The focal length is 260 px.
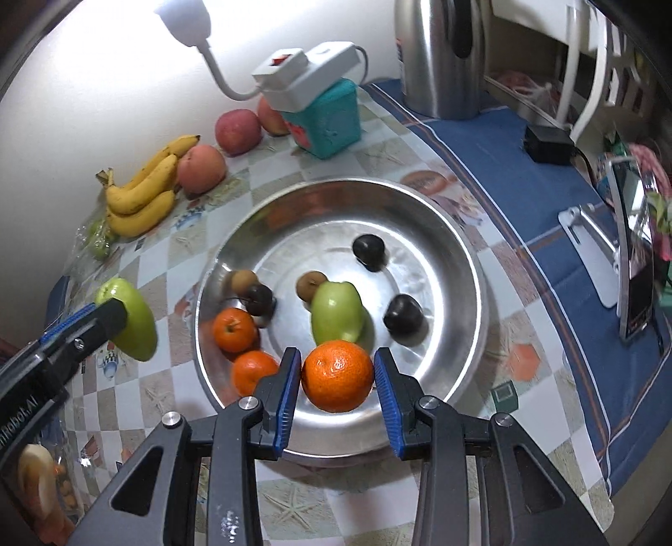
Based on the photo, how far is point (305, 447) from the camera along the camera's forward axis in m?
0.15

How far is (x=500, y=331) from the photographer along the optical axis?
0.554 feet

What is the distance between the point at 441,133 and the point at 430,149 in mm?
45

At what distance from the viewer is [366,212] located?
0.23 meters

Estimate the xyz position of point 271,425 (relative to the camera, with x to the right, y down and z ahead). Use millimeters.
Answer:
(-20, 43, 71)

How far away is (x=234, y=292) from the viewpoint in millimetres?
223

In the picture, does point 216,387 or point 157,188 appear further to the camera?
point 157,188

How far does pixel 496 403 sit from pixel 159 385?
0.32 m

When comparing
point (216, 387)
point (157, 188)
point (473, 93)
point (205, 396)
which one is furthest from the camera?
point (157, 188)

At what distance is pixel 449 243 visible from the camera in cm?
18.2

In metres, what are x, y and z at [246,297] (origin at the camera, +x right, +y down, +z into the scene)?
(-0.074, 0.008, 0.207)

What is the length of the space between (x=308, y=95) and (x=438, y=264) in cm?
20.2

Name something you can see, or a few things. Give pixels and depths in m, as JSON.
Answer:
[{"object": "round steel bowl", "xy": [470, 269], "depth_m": 0.163}]

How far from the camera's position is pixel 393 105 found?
318 mm

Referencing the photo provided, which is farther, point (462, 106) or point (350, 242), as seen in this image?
point (462, 106)

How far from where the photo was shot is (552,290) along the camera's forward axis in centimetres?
16.7

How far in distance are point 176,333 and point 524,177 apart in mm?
430

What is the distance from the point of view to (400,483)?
0.14 metres
